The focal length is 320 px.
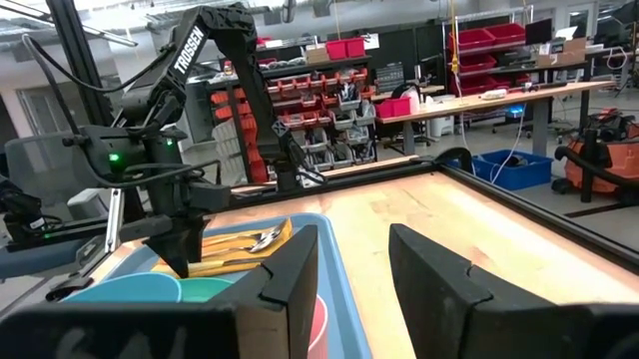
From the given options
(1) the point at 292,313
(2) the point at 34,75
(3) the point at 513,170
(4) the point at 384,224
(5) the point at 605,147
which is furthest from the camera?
(2) the point at 34,75

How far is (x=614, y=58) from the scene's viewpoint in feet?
11.952

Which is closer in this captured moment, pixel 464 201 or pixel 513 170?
pixel 464 201

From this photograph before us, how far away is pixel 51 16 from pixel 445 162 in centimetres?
88.3

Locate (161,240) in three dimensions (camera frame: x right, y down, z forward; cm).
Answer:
(-21.1, 8.1, 42.6)

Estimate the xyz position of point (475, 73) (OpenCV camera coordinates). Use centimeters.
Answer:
(167.4, -114.9, 347.4)

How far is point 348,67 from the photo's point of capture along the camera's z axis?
222.5 cm

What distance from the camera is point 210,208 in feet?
1.487

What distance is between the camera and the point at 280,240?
53.6 cm

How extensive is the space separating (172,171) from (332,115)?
1.875m

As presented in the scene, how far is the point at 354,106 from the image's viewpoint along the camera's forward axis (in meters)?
2.224

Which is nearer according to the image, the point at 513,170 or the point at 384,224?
the point at 384,224

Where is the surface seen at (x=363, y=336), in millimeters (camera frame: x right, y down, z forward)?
(40, 147, 301)

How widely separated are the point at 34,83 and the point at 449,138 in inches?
198.92

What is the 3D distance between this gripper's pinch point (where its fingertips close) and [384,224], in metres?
0.473

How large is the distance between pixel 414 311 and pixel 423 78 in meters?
3.938

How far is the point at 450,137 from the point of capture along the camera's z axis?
3.720m

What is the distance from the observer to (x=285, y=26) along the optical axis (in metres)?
4.163

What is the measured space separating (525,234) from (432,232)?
12.7 cm

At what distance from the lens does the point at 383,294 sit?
385 mm

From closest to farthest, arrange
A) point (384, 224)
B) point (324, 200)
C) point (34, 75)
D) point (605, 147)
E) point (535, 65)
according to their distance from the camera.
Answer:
point (384, 224) → point (324, 200) → point (605, 147) → point (535, 65) → point (34, 75)

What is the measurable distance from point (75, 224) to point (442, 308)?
887 mm

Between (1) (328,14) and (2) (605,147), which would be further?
(1) (328,14)

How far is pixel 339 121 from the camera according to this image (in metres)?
2.233

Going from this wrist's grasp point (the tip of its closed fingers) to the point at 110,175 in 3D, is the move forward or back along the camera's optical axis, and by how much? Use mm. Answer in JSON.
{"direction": "forward", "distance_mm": 269}

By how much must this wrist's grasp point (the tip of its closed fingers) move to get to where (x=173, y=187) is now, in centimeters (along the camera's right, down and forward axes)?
(-20.1, -0.8, 30.8)

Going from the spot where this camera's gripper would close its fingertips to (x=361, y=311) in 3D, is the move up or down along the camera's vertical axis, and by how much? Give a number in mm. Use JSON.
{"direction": "down", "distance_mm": 131}
